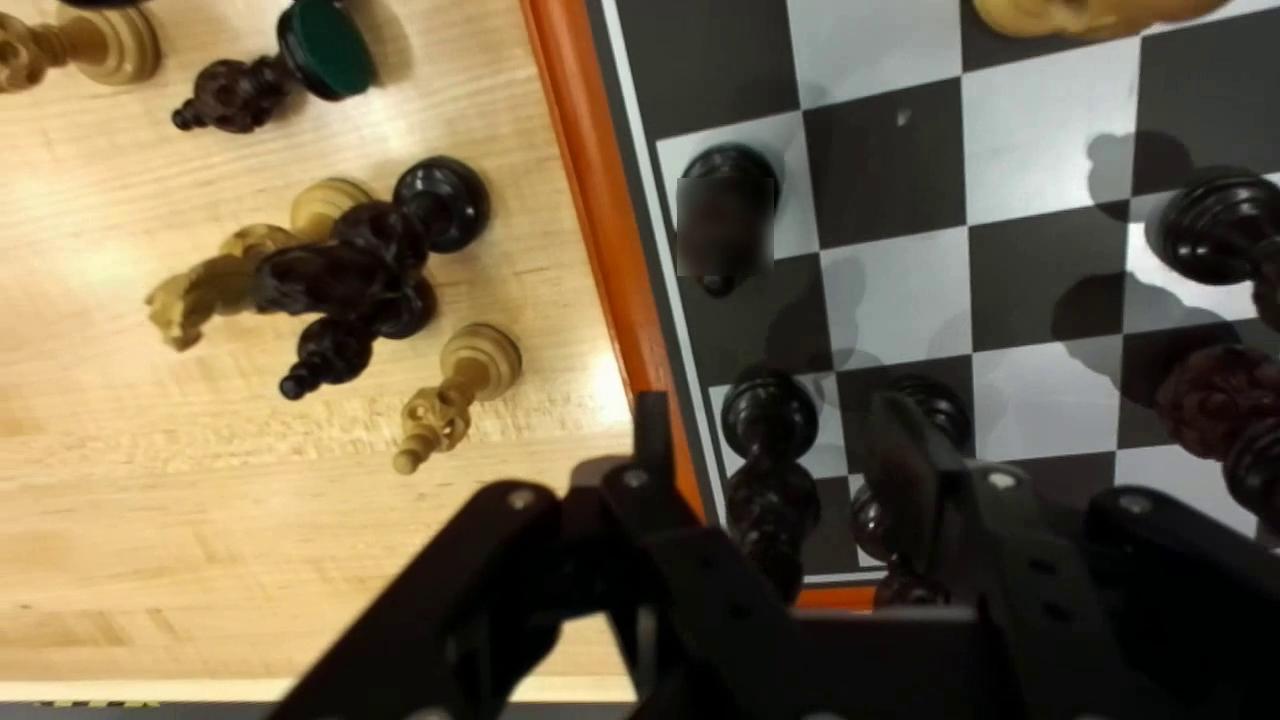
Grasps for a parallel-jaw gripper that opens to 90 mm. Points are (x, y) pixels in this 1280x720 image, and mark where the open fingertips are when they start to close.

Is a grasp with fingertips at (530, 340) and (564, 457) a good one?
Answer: No

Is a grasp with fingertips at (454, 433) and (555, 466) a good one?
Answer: No

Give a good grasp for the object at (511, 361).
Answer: [[429, 346], [464, 459]]

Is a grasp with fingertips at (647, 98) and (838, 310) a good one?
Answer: Yes

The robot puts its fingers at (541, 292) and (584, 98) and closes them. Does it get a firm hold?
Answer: No

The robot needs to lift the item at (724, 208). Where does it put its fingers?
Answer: [[632, 263], [829, 174]]

